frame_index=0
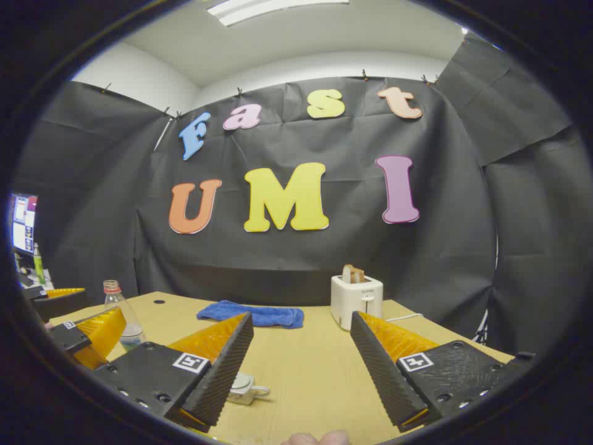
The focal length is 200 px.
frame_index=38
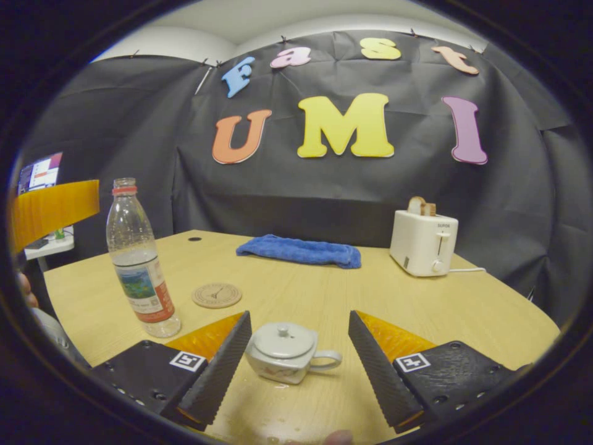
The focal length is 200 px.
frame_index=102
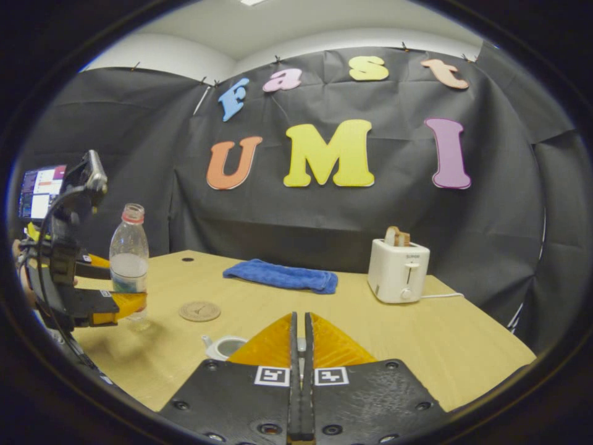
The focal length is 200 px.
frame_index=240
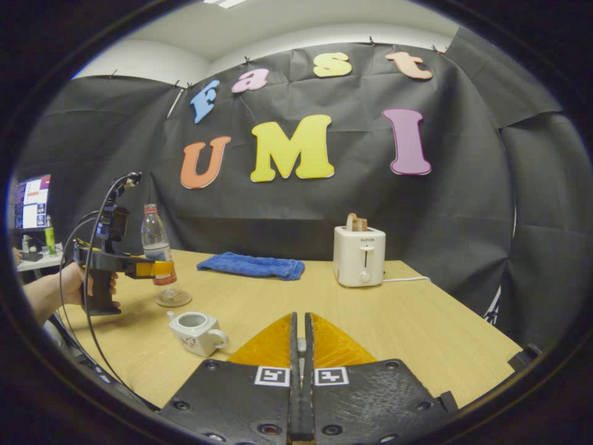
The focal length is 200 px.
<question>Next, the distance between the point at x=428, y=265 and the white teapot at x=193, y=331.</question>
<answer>Approximately 73 cm</answer>
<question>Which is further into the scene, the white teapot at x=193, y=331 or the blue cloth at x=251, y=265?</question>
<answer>The blue cloth</answer>
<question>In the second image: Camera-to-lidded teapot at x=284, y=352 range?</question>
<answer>Approximately 12 cm</answer>
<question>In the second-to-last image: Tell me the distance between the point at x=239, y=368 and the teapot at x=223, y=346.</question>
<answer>Approximately 17 cm</answer>
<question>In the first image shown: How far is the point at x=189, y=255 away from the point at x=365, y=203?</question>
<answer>Approximately 82 cm</answer>
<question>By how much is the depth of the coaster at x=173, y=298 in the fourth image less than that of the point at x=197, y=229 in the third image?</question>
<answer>58 cm</answer>
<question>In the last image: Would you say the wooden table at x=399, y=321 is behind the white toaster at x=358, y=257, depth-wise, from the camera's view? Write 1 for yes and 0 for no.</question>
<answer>0</answer>
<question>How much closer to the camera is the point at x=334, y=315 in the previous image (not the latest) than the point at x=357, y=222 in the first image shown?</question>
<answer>32 cm</answer>
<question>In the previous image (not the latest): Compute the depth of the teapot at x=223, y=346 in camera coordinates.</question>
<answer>Approximately 18 cm</answer>
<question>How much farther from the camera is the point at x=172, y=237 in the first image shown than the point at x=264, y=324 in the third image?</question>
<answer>53 cm</answer>
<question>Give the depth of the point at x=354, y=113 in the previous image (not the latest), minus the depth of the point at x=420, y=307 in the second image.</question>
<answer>41 cm</answer>
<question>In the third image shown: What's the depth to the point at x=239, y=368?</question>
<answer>Approximately 6 cm</answer>
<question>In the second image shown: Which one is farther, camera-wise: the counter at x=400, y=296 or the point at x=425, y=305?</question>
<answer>The counter at x=400, y=296</answer>
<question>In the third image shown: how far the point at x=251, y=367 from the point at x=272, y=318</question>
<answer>Approximately 33 cm</answer>
